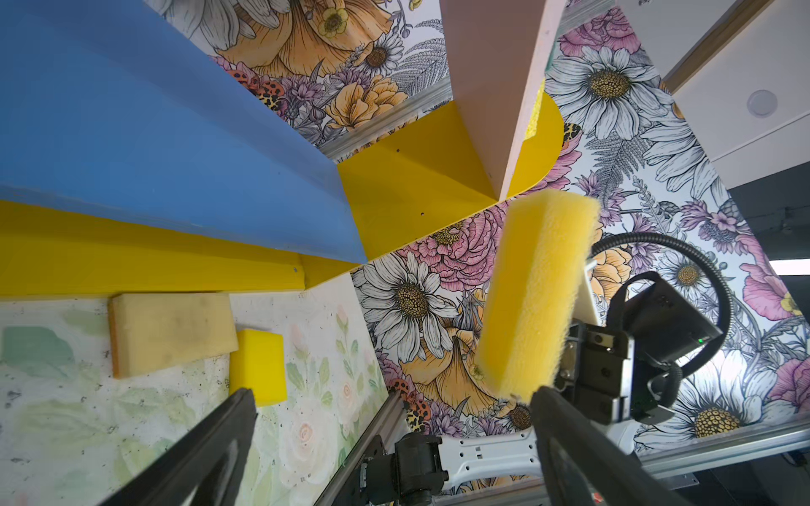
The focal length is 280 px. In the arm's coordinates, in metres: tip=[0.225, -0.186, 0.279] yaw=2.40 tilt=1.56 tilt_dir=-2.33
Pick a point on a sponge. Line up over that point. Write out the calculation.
Sponge: pixel (549, 225)
Spot straight below the gripper: (116, 503)
Gap right in the picture ≈ 0.013 m
Gap up in the picture ≈ 0.077 m
Picture right, in the arm's axes = (cos(yaw), sin(yaw)) = (cos(2.40), sin(2.40)) = (-0.737, 0.675)
Picture up, in the arm's axes = (-sin(yaw), cos(yaw)) = (-0.675, -0.737)
Move = gap right × picture right + gap up × picture up = 0.013 × (-0.737, 0.675) + 0.077 × (-0.675, -0.737) = (-0.062, -0.048) m
Goal = tip + move = (0.225, -0.186) + (-0.062, -0.048) = (0.163, -0.234) m
Distance to move = √((-0.062)² + (-0.048)²) = 0.078 m
Lined up already (within 0.02 m)? 0.078 ≥ 0.02, so no
